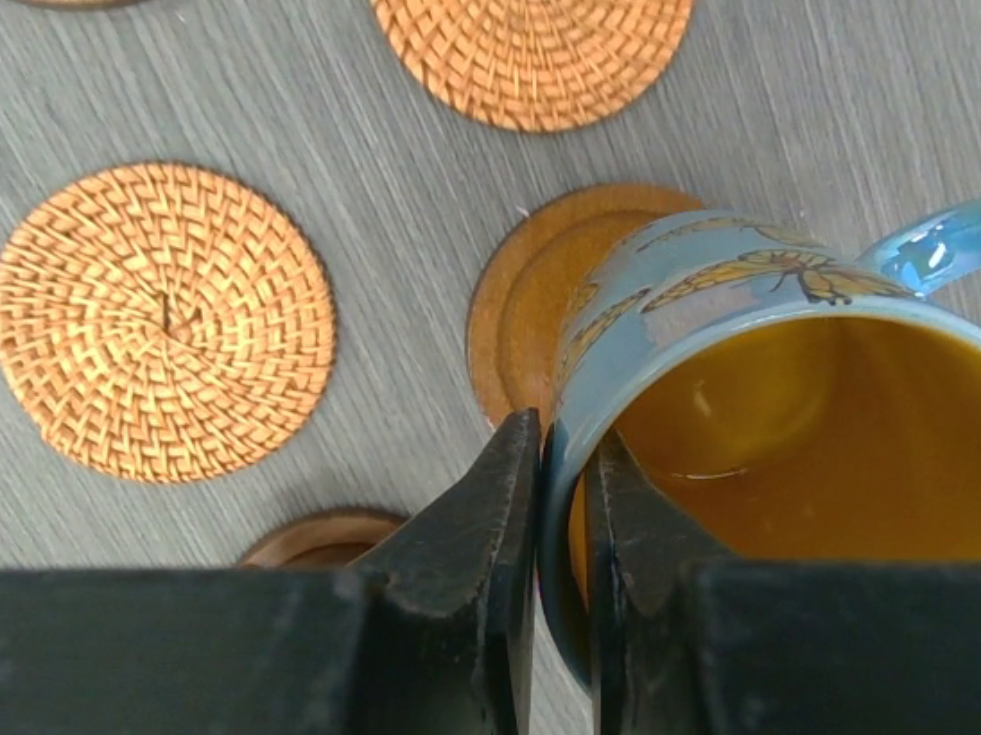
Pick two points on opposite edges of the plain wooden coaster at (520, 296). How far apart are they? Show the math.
Physical span ~ 8.8 cm
Edges: (479, 398), (630, 183)
Span in pixels = sqrt((630 - 479)**2 + (398 - 183)**2) = 263 px
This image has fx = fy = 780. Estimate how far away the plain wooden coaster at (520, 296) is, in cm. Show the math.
Distance = focal length * physical span / span in pixels = 780 * 8.8 / 263 = 26.1 cm
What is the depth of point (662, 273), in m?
0.144
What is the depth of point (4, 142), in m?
0.222
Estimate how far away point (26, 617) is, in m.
0.032
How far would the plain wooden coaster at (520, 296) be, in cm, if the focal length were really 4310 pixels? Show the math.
Distance = focal length * physical span / span in pixels = 4310 * 8.8 / 263 = 144.2 cm
